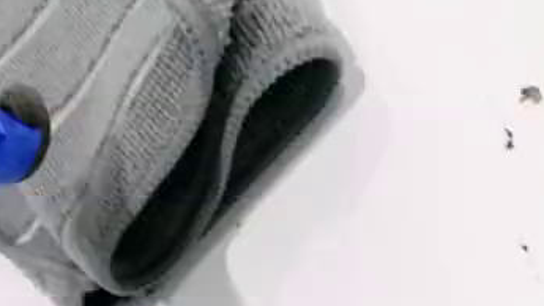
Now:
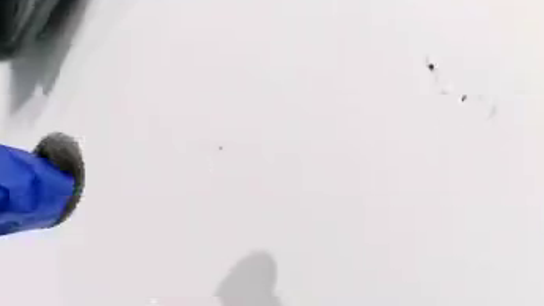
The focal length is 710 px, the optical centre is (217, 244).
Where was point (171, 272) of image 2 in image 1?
out of view
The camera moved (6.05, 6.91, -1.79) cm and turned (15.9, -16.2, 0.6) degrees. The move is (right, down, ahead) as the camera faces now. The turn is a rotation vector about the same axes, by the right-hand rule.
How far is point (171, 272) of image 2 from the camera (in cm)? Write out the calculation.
In image 1: out of view, so can't triangulate
Depth by eye ~ 16.9 cm
